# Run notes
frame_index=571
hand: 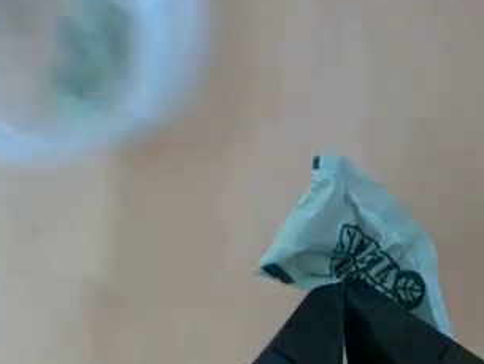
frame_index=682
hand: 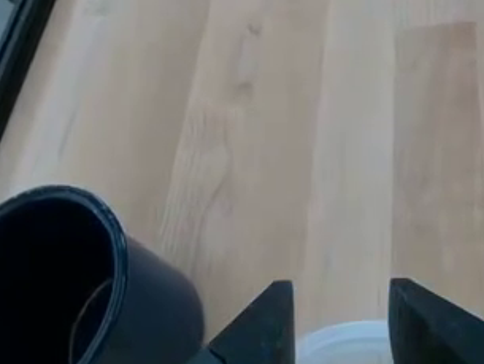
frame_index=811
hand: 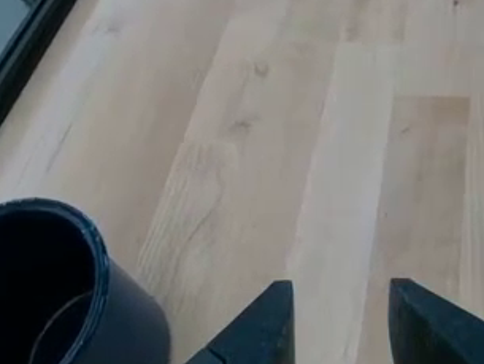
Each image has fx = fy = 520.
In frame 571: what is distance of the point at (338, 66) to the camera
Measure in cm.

18.2 centimeters or so.

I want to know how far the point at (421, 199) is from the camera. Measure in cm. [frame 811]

That's 29.5 centimeters.

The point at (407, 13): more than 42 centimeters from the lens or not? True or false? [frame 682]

false

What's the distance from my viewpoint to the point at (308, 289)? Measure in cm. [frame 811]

Looks like 28.1 centimeters.

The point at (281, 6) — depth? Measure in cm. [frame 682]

About 38.1 centimeters.

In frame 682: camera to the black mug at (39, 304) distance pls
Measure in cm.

It's about 28.1 centimeters away.

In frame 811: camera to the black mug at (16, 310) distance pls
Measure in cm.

28.4 centimeters.

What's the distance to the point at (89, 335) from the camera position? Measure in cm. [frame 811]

20.3 centimeters or so.

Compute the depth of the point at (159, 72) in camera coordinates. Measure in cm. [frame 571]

Around 20.7 centimeters.

